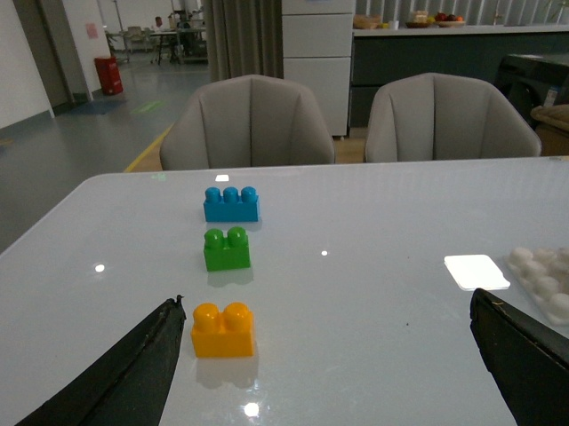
Vertical direction from the gripper axis to the yellow block in wrist view: down
forward distance from the gripper tips along the approach axis to the yellow block: 18.5 centimetres
the yellow block left or right of hand: left
